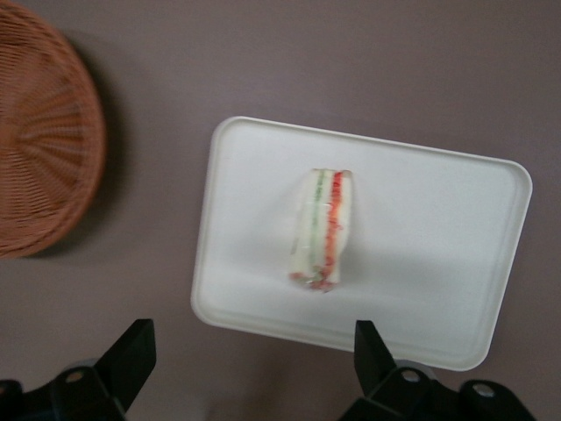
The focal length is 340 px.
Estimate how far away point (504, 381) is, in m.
0.423
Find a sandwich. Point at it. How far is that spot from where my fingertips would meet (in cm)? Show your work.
Where the fingertips would meet: pixel (257, 324), depth ≈ 16.3 cm
Sandwich: pixel (322, 230), depth ≈ 39.2 cm
Forward = object depth − fingertip depth = 39.2 − 16.3 = 22.9 cm
Right of the fingertips ≈ 5.7 cm
Down from the fingertips ≈ -3.5 cm
Distance = √(forward² + right² + down²) = √(22.9² + 5.7² + (-3.5)²) = 23.9 cm
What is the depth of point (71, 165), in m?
0.416
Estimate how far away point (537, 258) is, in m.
0.399
